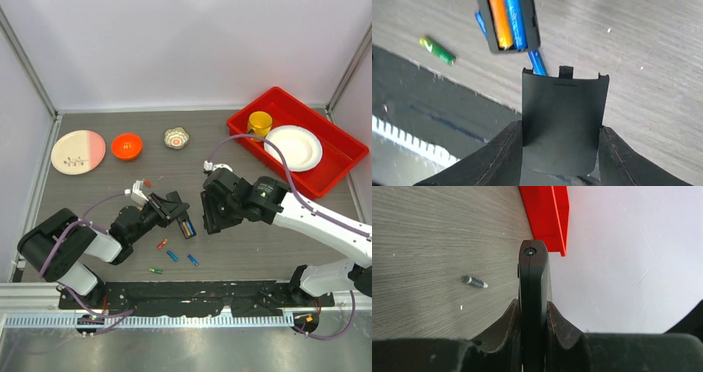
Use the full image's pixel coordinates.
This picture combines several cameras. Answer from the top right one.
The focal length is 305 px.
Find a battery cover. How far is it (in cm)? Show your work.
Position in the image: (560, 116)
Opposite edges: (522, 121), (601, 121)
Size in the image = 601 - 522 = 79 px
Actual size ≈ 3.7 cm
Depth = focal length × actual size / size in the image = 305 × 3.7 / 79 = 14.3 cm
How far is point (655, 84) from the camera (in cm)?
30.4
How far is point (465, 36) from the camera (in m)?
0.331
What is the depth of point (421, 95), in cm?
37.4
